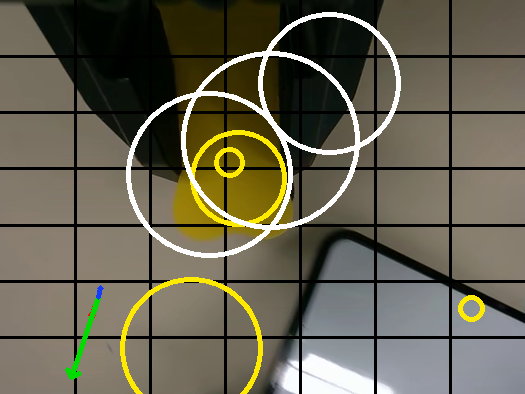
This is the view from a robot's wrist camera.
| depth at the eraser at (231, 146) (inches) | 3.3 |
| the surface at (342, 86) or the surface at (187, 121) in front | surface at (342, 86) |
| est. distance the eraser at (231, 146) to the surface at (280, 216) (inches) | 0.9 |
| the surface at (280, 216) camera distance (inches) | 3.6 |
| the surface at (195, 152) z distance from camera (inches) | 3.4 |
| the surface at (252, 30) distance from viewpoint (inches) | 3.1 |
